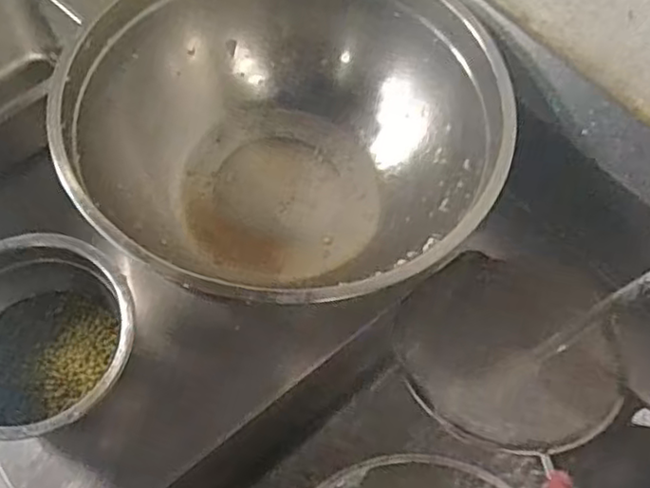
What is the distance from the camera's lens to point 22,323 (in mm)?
560

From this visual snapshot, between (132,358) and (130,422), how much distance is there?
6.2 cm

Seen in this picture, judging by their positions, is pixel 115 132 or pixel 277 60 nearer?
pixel 115 132

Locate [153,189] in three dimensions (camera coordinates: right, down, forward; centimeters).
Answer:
(-16.3, -5.2, 63.0)

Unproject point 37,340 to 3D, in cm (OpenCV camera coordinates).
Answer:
(-24.9, 8.3, 55.9)

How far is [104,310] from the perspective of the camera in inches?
22.47

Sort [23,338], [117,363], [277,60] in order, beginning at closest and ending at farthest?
[117,363], [23,338], [277,60]

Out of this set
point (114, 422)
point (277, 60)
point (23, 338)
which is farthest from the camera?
point (277, 60)

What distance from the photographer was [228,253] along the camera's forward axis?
66.0 centimetres

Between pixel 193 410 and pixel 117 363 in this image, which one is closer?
pixel 117 363

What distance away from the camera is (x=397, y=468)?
677mm

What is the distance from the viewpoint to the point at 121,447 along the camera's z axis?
2.046 ft

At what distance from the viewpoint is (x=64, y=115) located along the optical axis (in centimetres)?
55.6

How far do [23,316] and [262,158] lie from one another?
0.290 m

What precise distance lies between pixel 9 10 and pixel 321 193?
1.265 feet

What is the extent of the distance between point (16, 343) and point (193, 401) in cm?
18.3

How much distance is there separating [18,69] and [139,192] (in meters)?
0.247

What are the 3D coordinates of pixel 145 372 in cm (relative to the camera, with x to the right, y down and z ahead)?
(-17.7, 12.7, 64.6)

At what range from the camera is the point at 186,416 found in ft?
2.144

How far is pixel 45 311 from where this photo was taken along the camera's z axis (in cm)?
56.7

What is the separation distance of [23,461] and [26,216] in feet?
0.885

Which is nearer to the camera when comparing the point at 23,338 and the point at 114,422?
the point at 23,338

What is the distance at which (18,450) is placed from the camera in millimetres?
533
